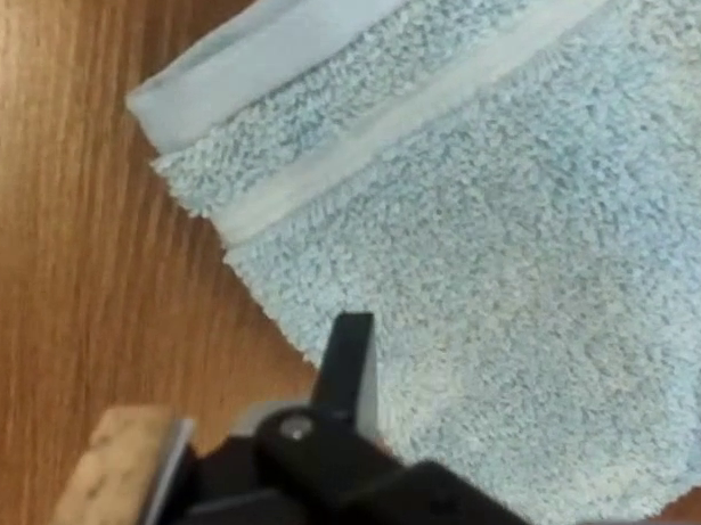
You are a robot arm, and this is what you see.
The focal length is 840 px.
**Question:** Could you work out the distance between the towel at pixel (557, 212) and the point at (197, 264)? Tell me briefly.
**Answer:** roughly 9.0 centimetres

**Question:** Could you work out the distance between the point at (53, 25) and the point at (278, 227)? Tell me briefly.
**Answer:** roughly 6.3 centimetres

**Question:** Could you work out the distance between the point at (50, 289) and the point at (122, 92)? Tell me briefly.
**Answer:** roughly 5.2 centimetres

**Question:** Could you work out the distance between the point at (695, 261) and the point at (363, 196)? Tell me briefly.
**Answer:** roughly 9.0 centimetres

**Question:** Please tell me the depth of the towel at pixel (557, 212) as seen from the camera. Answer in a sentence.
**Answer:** It's about 20.0 centimetres away.

